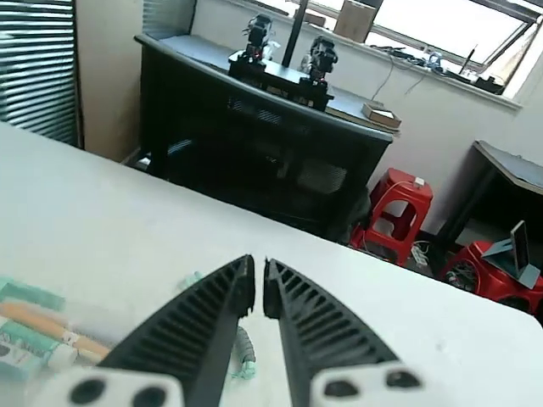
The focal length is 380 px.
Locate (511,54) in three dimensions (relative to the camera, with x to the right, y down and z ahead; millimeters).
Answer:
(1274, -823, 2110)

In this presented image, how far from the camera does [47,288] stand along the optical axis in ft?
1.212

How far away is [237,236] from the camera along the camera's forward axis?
526mm

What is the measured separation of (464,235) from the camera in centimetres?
237.5

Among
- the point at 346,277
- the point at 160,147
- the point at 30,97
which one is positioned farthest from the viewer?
the point at 30,97

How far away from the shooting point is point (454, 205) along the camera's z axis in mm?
2478

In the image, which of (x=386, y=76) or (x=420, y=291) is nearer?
(x=420, y=291)

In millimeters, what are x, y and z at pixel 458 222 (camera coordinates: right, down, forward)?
(1095, 115, 2354)

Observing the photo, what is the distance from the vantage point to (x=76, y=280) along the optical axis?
387 millimetres

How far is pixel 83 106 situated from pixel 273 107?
92.8cm

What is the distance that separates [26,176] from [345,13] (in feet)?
6.658

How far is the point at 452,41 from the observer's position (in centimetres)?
214.9

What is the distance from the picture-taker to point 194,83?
638mm

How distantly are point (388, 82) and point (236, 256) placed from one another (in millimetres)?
2066

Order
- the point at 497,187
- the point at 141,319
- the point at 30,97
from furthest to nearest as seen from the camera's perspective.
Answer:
the point at 497,187, the point at 30,97, the point at 141,319

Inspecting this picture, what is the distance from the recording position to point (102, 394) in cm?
7.1

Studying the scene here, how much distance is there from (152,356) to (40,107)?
127.3cm

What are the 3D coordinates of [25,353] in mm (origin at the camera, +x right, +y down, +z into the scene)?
(-207, 121, 309)

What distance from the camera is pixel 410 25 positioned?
7.055ft

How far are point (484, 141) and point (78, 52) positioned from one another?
2.159m

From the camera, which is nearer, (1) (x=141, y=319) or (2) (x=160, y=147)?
(1) (x=141, y=319)

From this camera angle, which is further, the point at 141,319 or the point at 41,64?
the point at 41,64

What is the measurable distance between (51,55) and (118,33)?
338mm
